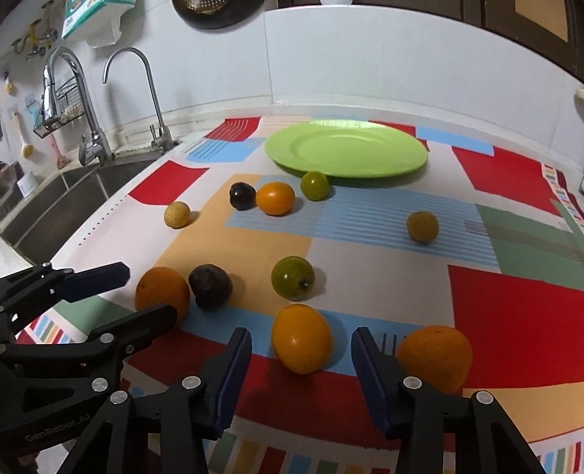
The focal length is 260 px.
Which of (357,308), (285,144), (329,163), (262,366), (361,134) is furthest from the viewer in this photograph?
(361,134)

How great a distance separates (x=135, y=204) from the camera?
283 mm

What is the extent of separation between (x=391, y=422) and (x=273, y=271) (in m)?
0.12

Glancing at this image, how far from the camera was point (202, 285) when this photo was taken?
0.489 feet

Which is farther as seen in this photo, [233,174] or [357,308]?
[233,174]

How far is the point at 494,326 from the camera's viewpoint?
127 millimetres

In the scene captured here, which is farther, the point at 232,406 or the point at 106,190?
the point at 106,190

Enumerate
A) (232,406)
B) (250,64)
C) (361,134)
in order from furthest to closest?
1. (250,64)
2. (361,134)
3. (232,406)

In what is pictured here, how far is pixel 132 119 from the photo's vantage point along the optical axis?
22.34 inches

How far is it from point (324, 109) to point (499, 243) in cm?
36.8

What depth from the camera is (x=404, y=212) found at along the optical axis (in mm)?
227

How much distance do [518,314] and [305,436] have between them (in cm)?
17.2

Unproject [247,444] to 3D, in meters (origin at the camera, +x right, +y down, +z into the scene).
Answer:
(-0.024, 0.102, 0.095)

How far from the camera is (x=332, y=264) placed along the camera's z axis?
0.608 ft

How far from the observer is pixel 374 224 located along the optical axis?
0.22 m

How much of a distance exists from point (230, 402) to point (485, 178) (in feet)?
1.27

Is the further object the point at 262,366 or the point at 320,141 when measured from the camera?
the point at 320,141

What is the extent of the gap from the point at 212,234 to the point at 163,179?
0.17m

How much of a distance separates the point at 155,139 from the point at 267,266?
1.412 ft

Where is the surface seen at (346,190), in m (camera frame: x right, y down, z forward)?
(0.056, -0.049, 0.260)

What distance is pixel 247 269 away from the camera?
187 millimetres

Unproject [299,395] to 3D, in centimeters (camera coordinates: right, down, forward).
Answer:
(0.3, 8.2, 11.6)

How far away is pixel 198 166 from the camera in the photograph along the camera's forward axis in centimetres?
35.1
